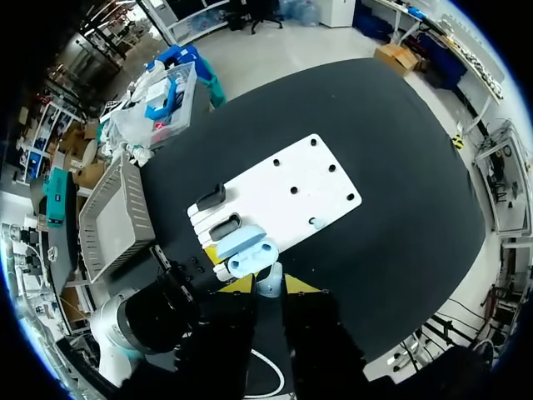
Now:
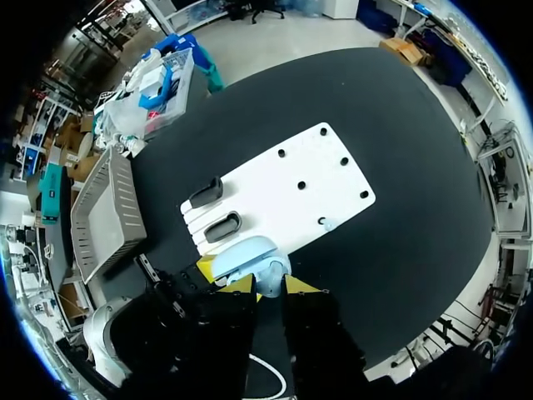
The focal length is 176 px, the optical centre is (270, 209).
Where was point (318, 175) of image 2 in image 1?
[309, 181]
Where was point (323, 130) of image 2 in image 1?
[313, 141]
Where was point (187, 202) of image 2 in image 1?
[194, 205]
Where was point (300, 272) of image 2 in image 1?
[294, 267]
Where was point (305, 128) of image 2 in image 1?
[297, 140]
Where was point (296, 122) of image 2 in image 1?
[290, 135]
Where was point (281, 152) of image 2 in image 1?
[275, 161]
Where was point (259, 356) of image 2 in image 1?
[258, 350]
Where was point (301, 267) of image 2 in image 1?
[295, 262]
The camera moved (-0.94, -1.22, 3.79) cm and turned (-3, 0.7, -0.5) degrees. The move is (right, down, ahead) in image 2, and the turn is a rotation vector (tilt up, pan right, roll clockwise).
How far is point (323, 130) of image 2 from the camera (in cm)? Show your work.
Same point in image 1: (313, 141)
Lens distortion: too large to triangulate
Estimated depth ≈ 25.8 cm
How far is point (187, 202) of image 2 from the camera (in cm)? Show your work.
Same point in image 1: (194, 205)
Lens distortion: too large to triangulate
Estimated depth ≈ 28.8 cm
